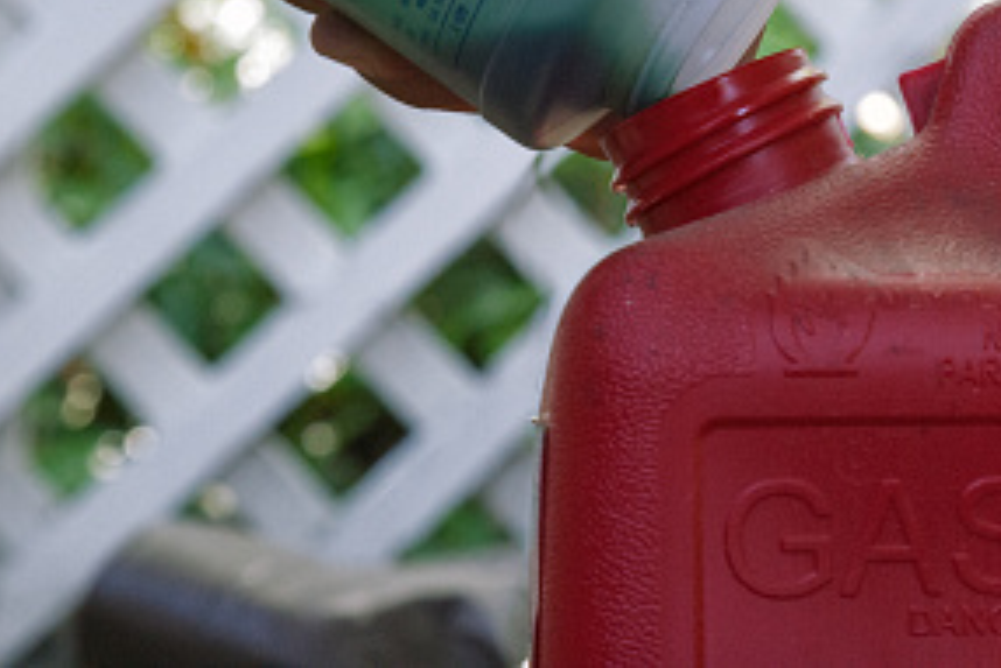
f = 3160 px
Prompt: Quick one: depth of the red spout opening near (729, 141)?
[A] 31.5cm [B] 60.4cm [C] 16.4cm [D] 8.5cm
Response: [B]

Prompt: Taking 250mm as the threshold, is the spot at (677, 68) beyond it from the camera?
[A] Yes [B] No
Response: [A]

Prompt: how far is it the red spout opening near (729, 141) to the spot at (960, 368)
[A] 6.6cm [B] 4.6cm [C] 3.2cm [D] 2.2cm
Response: [A]

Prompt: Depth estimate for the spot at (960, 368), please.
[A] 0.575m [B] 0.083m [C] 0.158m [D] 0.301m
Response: [A]

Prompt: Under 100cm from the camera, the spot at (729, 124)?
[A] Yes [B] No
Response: [A]

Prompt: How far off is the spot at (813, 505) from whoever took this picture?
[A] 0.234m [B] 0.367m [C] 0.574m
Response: [C]

